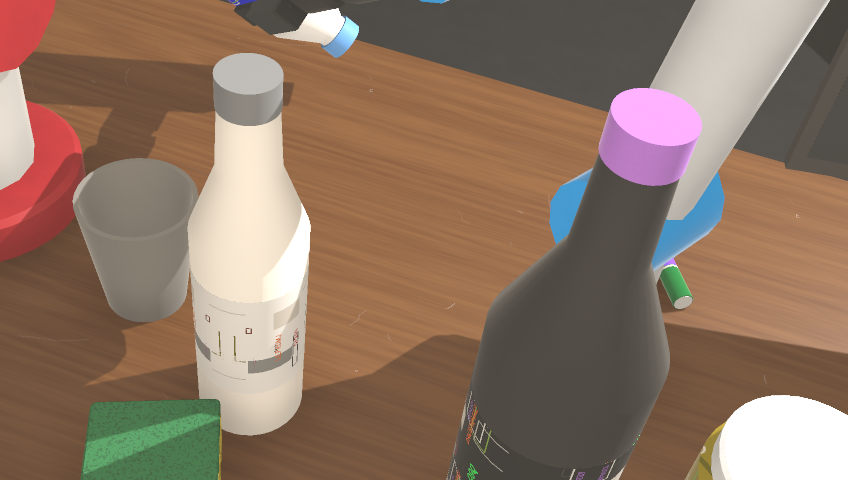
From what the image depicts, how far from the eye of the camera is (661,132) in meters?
0.32

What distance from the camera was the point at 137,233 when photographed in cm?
63.7

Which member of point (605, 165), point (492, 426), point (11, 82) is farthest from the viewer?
point (11, 82)

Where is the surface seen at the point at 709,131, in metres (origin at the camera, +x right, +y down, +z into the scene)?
(0.133, -0.051, 0.471)

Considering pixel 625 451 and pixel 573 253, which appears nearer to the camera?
pixel 573 253

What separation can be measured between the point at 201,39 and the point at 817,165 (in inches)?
19.52

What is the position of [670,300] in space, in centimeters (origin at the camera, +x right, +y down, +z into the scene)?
(16.7, 4.1, 68.4)

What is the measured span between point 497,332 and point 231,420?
8.96 inches

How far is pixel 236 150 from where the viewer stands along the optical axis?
446 mm

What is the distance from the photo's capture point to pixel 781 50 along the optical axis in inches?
17.09

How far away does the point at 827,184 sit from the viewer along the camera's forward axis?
0.80m

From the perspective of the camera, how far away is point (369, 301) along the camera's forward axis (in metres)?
0.66

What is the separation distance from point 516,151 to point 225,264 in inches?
14.05

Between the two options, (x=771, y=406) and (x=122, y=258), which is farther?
(x=122, y=258)

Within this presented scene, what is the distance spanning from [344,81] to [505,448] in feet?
1.54

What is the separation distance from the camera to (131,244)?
561 mm

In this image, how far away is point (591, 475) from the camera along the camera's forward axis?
415mm
